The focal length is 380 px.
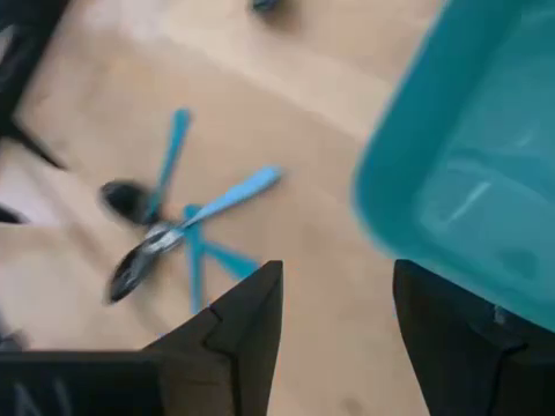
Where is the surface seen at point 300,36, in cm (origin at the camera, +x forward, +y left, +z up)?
(33.4, -2.1, 15.3)

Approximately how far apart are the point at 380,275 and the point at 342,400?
3.60 inches

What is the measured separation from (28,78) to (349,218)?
0.547m

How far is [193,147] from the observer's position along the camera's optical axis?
0.377 meters

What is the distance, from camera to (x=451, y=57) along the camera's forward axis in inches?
8.36

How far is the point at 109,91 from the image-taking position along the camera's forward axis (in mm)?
469

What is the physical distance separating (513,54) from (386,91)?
0.283ft

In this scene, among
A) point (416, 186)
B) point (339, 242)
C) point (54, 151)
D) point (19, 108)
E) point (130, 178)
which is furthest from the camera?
point (19, 108)

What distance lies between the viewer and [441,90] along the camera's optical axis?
0.222 metres

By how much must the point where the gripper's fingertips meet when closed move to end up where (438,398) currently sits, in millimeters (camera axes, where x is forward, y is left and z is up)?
(-31, -17, -21)

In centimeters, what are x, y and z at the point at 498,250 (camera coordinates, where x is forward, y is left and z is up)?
(22.2, -13.7, -2.6)

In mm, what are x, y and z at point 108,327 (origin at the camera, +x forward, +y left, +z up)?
(394, 173, -123)

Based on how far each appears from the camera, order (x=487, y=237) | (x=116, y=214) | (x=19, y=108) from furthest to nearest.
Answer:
(x=19, y=108) → (x=116, y=214) → (x=487, y=237)

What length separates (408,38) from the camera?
28.1cm

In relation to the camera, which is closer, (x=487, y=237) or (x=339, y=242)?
(x=487, y=237)

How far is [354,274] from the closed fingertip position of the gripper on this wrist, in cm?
17.0

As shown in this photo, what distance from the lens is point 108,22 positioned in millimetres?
499

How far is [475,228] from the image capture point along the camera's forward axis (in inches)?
9.09

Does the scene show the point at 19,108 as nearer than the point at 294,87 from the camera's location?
No

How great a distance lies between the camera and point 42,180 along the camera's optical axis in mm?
511

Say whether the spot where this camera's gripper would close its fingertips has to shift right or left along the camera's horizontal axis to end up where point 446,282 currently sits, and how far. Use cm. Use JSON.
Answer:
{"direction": "right", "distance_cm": 2.3}

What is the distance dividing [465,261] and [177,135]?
295 millimetres

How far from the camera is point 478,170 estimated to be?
0.775ft

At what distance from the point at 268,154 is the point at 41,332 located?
35.4cm

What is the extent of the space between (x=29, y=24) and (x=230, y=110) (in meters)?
0.396

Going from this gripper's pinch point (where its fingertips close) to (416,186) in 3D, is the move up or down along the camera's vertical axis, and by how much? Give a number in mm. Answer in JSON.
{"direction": "up", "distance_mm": 34}

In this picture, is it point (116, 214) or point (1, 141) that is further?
point (1, 141)
